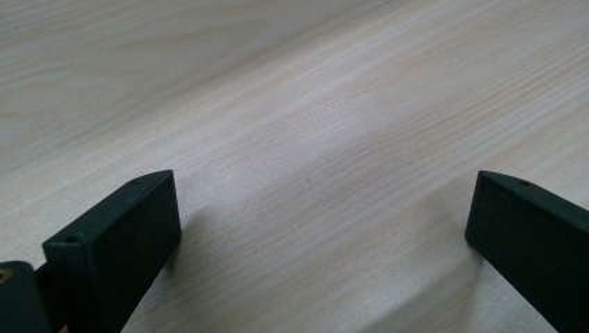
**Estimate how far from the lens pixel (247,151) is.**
It's about 15.0 centimeters away.

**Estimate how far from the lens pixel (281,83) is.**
It's about 16.8 centimeters away.

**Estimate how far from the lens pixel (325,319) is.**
It's about 12.0 centimeters away.

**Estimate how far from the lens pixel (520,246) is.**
It's about 8.0 centimeters away.

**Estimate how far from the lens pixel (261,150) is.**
It's about 15.0 centimeters away.

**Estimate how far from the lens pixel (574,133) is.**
It's about 15.7 centimeters away.

